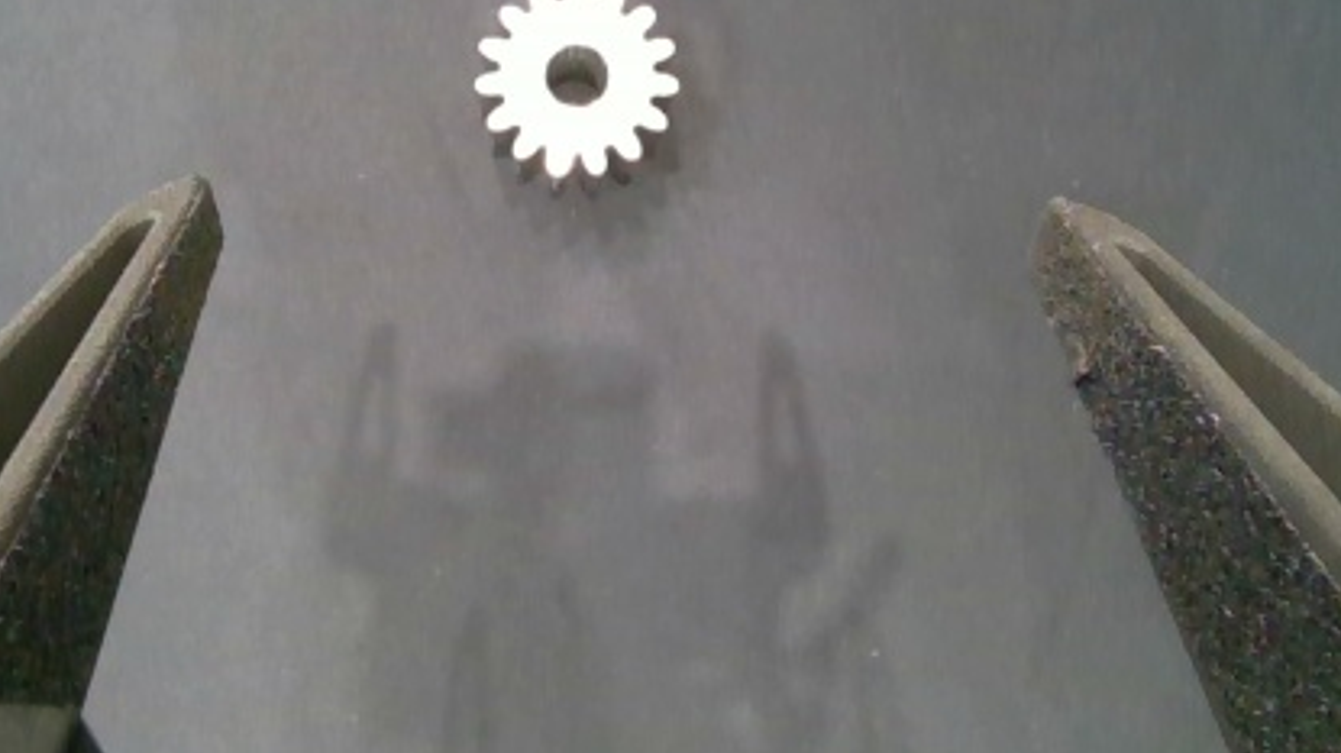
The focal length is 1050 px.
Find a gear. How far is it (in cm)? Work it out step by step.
Location: (580, 82)
Edge pixels: (519, 160), (625, 9)
Apparent size = sqrt((625 - 519)^2 + (160 - 9)^2) = 184 px
Real size ≈ 4.6 cm
Depth = focal length * real size / apparent size = 1050 * 4.6 / 184 = 26.2 cm
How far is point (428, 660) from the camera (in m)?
0.280
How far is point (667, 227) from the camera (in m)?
0.289
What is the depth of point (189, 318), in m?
0.118
